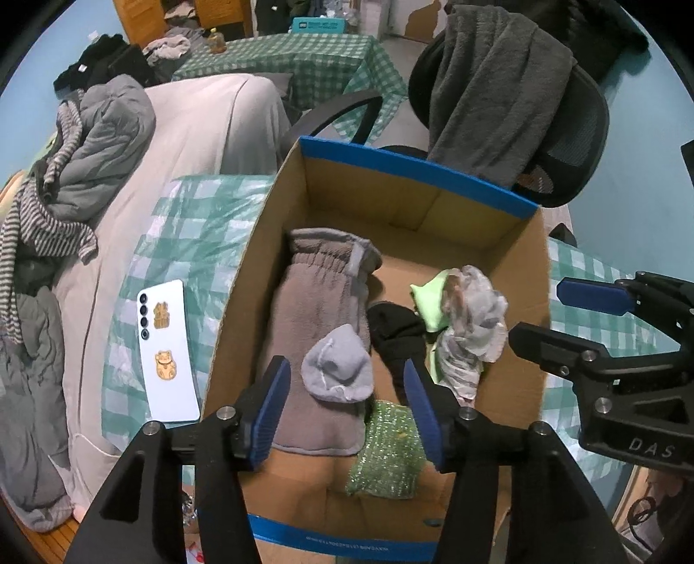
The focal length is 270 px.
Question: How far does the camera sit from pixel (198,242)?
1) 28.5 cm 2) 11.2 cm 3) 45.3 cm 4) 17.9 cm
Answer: 1) 28.5 cm

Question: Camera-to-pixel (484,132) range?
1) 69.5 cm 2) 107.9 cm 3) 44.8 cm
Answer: 3) 44.8 cm

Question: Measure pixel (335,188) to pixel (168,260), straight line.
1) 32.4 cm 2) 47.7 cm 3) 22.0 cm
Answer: 3) 22.0 cm

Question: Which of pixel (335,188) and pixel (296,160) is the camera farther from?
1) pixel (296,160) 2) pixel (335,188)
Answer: 2) pixel (335,188)

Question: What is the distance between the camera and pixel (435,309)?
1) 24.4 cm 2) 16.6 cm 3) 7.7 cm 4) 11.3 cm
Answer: 1) 24.4 cm

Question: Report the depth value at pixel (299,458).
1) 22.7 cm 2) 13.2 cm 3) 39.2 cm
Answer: 1) 22.7 cm

